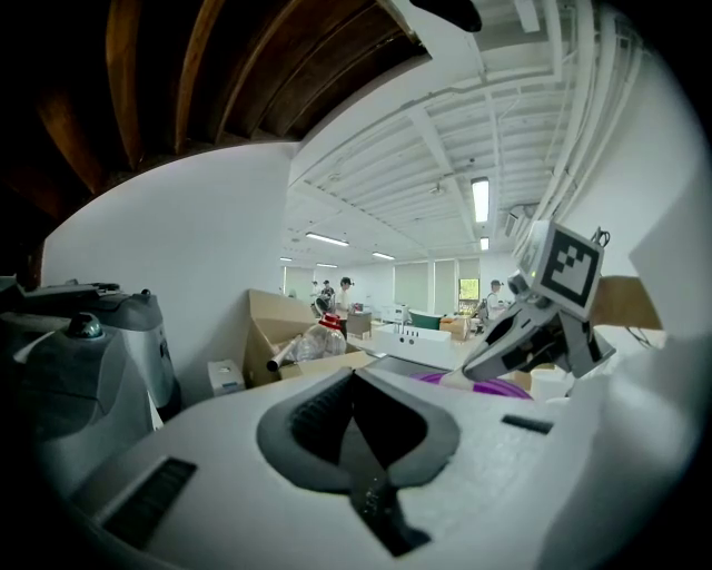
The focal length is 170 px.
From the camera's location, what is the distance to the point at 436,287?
4647mm

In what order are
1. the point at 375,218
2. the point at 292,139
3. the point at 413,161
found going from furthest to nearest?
the point at 375,218, the point at 413,161, the point at 292,139

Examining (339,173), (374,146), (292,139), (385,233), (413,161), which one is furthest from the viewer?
(385,233)

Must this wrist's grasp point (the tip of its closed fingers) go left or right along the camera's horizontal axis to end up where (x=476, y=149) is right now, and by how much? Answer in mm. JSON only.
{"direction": "right", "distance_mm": 1267}

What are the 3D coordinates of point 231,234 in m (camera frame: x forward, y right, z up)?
(0.984, -0.835, 0.355)

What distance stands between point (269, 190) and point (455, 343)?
4.826 meters

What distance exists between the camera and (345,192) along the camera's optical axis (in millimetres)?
2298

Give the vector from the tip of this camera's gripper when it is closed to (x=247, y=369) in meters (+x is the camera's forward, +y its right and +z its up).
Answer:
(0.739, -0.642, -0.448)

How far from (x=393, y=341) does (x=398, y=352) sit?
241 mm

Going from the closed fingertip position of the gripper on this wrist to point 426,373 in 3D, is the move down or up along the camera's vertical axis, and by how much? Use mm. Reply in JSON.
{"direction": "down", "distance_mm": 247}

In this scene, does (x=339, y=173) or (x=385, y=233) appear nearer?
(x=339, y=173)

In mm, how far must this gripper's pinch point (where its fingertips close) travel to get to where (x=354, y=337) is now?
4712

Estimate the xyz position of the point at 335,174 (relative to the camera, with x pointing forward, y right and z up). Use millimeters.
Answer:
(1868, -222, 1398)

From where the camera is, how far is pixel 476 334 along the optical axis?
167.91 inches

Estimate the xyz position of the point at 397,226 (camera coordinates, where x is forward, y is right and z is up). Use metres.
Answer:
(3.548, 0.991, 1.318)

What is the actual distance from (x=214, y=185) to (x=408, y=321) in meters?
5.589

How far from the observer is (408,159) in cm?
156.4

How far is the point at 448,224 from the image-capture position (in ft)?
10.216

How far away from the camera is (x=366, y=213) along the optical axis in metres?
2.991

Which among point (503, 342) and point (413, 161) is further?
point (413, 161)

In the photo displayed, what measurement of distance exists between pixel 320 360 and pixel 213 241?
100.6 centimetres

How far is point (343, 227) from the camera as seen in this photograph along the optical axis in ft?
11.818

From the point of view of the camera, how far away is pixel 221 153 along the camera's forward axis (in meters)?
0.807

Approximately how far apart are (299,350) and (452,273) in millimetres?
4813

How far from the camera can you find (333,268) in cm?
540.0

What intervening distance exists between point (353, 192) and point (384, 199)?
527 mm

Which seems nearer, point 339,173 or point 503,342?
point 503,342
